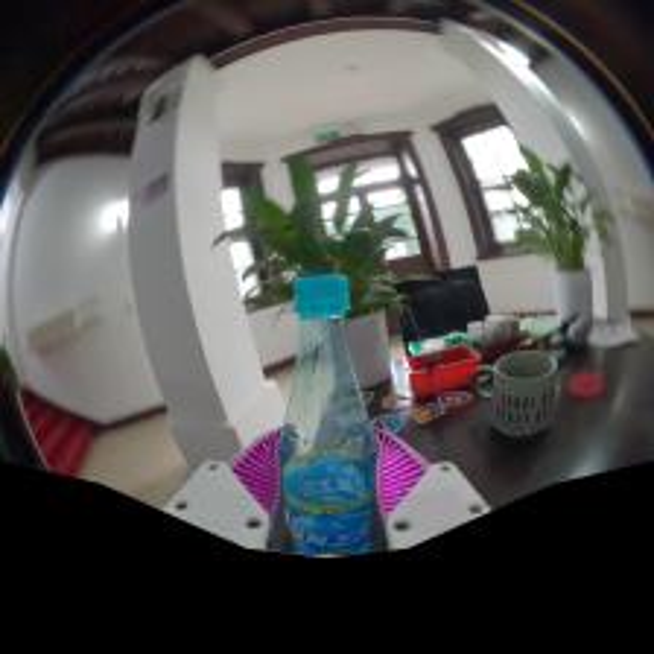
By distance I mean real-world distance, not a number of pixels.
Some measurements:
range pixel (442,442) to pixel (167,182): 1414 mm
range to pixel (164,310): 1033 mm
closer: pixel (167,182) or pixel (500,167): pixel (167,182)
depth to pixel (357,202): 3473 mm
